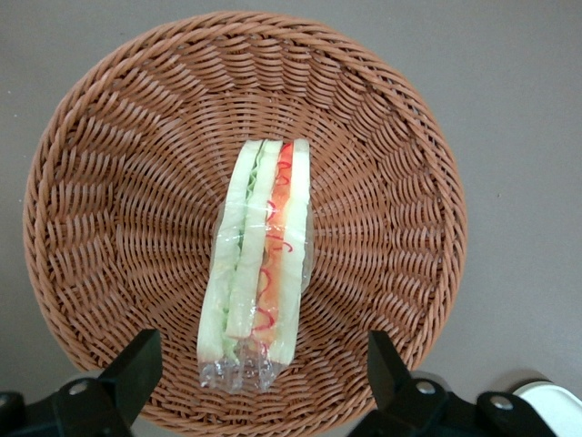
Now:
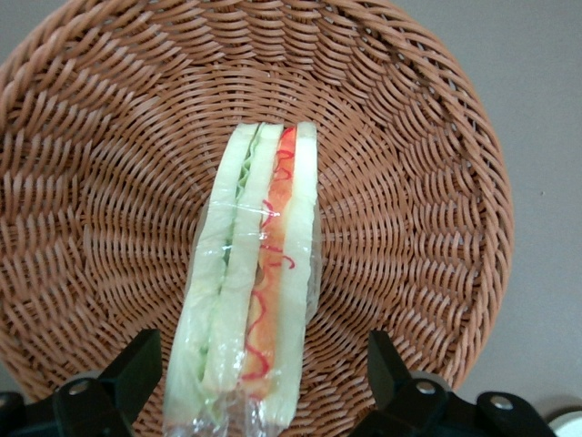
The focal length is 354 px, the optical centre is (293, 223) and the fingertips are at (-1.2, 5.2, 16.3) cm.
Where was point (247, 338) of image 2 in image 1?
[258, 301]
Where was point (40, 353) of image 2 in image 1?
[84, 329]
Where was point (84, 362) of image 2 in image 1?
[117, 338]
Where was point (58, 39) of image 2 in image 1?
[108, 77]
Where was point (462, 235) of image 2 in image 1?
[428, 229]
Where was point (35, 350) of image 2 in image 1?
[80, 326]
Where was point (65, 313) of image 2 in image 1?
[102, 297]
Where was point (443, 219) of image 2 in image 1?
[413, 217]
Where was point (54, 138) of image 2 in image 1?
[97, 153]
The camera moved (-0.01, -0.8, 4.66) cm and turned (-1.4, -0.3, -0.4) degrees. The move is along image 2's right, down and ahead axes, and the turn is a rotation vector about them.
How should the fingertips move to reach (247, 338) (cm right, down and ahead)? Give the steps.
In image 1: (258, 301)
Lens distortion: small
Corrected for the turn = (258, 301) rotated by (1.4, 0.3, 0.4) degrees = (260, 292)
Shift in y = 292 - 338 = -46 px
Pixels from centre = 292 - 223 = 69 px
Depth = (focal length * move down - pixels from centre * move ahead) / shift = (354 * (-0.8) - 69 * 4.66) / (-46) = (-283.2 - 321.54) / (-46) = -604.74 / (-46) = 13.1 cm
Right of the camera = (x - centre x) * depth / focal length = (247 - 293) * 13.1 / 354 = -1.7 cm
Down from the camera = (y - centre y) * depth / focal length = (338 - 223) * 13.1 / 354 = 4.3 cm
From the fingertips = (right, down, depth) - fingertips = (-1.7, 4.3, 13.1) - (-1.2, 5.2, 16.3) = (-0.5, -0.9, -3.2) cm
Would closing now pinch that exact spot? maybe
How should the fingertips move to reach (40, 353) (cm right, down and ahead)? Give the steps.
In image 1: (84, 329)
Lens distortion: small
Corrected for the turn = (84, 329) rotated by (1.4, 0.3, 0.4) degrees = (87, 318)
Shift in x = 87 - 40 = 47 px
Pixels from centre = 87 - 293 = -206 px
Depth = (focal length * move right - pixels from centre * move ahead) / shift = (354 * (-0.01) - (-206) * 4.66) / 47 = (-3.54 - (-959.96)) / 47 = 956.42 / 47 = 20.3 cm
Right of the camera = (x - centre x) * depth / focal length = (40 - 293) * 20.3 / 354 = -14.5 cm
Down from the camera = (y - centre y) * depth / focal length = (353 - 223) * 20.3 / 354 = 7.5 cm
From the fingertips = (right, down, depth) - fingertips = (-14.5, 7.5, 20.3) - (-1.2, 5.2, 16.3) = (-13.3, 2.3, 4.0) cm
Would closing now pinch that exact spot? no
